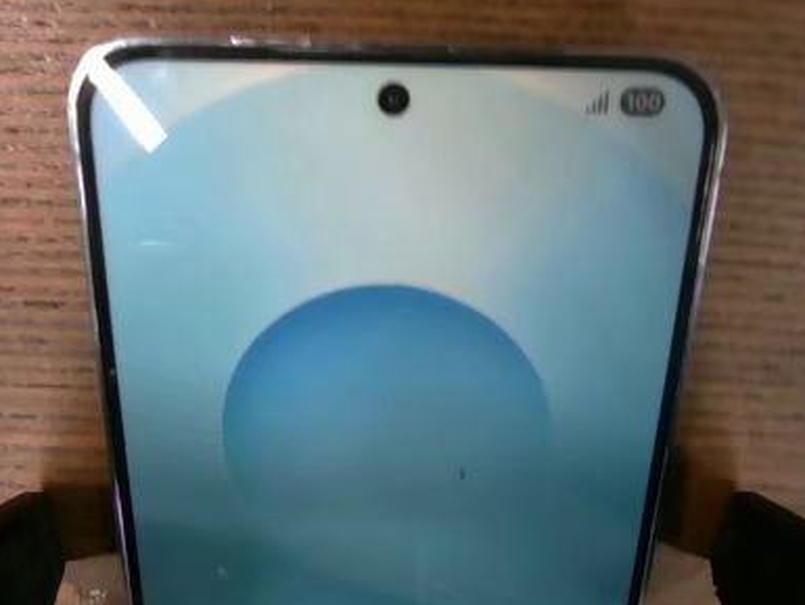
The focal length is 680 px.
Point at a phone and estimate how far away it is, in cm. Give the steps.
Pixel: (398, 225)
Endpoints: (101, 351), (684, 351)
Apparent size = 684 - 101 = 583 px
Physical size ≈ 7.1 cm
Distance = focal length * physical size / apparent size = 680 * 7.1 / 583 = 8.3 cm
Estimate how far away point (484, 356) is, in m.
0.08
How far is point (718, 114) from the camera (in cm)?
7.3
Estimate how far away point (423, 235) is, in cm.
7.7
